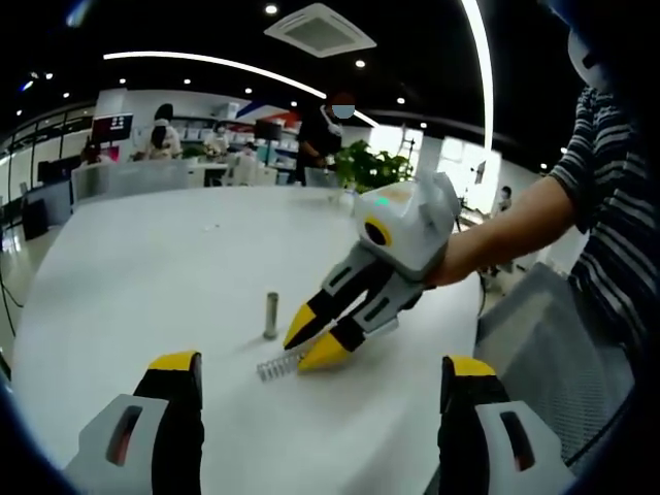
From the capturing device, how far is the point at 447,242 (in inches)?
7.23

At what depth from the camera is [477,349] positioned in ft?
1.005

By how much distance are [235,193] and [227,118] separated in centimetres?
449.6

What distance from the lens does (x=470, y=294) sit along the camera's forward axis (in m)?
0.415

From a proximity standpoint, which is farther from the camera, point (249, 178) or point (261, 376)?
point (249, 178)

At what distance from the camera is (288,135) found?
15.542ft

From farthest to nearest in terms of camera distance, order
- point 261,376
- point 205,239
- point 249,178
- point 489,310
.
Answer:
1. point 249,178
2. point 205,239
3. point 489,310
4. point 261,376

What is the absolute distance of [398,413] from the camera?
0.521ft

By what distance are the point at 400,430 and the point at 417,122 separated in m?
5.631

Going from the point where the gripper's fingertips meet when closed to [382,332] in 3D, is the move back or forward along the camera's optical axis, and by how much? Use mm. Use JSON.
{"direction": "forward", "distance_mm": 57}

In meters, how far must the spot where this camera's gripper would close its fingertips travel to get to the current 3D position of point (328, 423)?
0.087

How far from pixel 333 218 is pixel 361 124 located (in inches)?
213.97

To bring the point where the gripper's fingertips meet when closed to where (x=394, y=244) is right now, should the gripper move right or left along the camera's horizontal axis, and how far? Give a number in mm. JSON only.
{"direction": "right", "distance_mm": 47}

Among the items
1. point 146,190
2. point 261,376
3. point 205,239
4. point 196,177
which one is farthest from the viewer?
point 196,177

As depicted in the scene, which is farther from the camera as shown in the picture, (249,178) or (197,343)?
(249,178)

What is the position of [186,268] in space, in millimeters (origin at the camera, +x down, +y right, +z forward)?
(21, -231, 308)

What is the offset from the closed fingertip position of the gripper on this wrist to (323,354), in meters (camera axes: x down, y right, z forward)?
(0.026, -0.006, 0.058)

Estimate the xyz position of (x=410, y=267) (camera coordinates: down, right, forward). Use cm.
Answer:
(0.9, 6.6, 16.3)

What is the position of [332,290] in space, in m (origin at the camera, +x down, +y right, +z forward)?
(0.033, 0.006, 0.206)

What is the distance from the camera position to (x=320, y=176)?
147.0cm

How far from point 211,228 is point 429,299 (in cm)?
51.1

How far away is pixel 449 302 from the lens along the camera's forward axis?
0.370 m

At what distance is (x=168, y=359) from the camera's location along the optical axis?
7.4 cm

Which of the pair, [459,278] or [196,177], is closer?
[459,278]

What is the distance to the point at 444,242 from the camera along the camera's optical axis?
0.555ft

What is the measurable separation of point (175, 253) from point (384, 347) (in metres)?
0.387

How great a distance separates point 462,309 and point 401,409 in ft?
0.884
